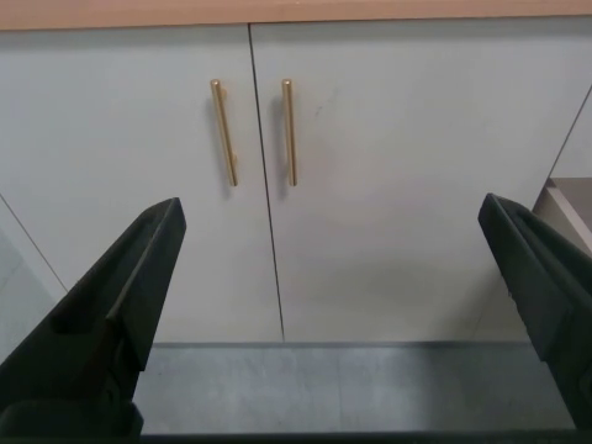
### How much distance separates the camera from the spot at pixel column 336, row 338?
Depth: 0.848 meters.

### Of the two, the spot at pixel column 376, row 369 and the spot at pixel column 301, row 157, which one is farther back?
The spot at pixel column 376, row 369 is the more distant one.

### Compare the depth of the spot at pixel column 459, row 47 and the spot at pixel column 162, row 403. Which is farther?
The spot at pixel column 162, row 403 is farther.

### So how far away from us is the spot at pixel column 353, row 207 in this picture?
The depth is 0.593 meters.

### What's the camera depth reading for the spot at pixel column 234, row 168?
0.518 meters, roughly.

